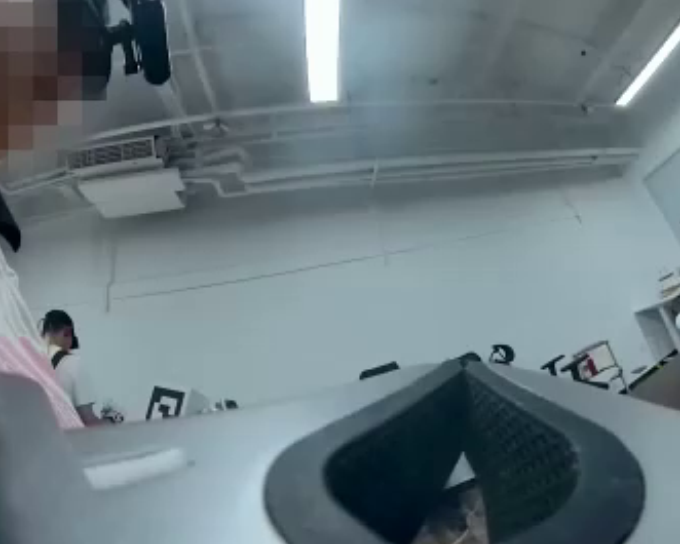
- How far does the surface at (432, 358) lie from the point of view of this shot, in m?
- about 2.63 m
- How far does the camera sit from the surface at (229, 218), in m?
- about 3.20 m
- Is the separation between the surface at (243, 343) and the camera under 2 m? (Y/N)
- N
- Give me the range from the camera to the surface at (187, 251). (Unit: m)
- about 3.13 m
